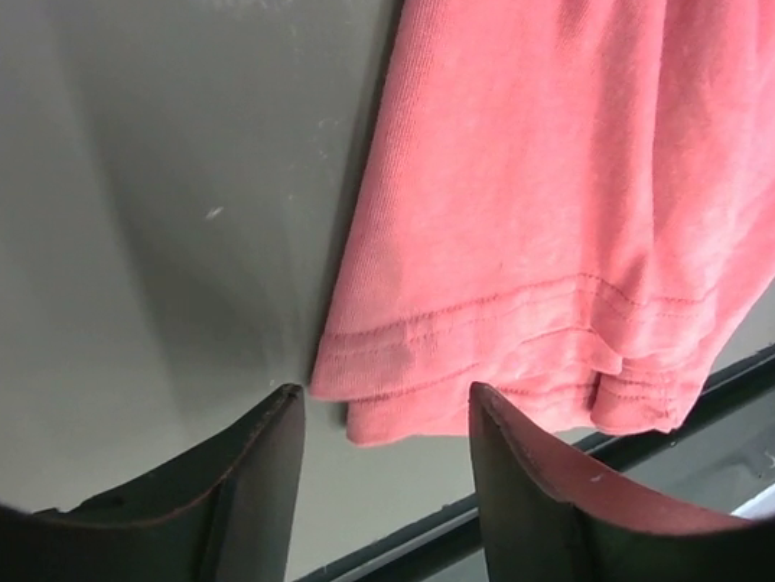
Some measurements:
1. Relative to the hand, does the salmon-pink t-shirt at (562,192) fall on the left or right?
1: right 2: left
1: right
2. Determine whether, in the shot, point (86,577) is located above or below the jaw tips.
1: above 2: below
2: below
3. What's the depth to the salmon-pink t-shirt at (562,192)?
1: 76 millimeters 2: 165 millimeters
2: 165 millimeters
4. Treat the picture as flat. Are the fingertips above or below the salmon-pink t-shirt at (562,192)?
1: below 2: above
1: below
